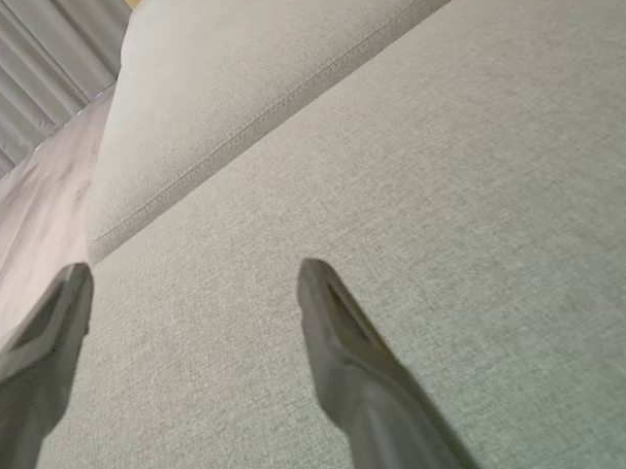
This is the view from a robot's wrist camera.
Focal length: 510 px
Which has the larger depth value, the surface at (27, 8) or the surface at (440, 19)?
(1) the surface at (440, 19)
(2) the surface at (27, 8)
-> (2) the surface at (27, 8)
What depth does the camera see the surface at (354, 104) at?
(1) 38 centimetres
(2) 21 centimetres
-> (1) 38 centimetres
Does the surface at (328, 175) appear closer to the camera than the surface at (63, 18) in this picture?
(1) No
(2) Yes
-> (2) Yes
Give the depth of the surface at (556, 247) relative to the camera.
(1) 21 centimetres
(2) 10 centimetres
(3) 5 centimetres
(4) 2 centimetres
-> (1) 21 centimetres
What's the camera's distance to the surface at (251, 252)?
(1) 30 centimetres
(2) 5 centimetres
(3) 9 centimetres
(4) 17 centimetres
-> (1) 30 centimetres
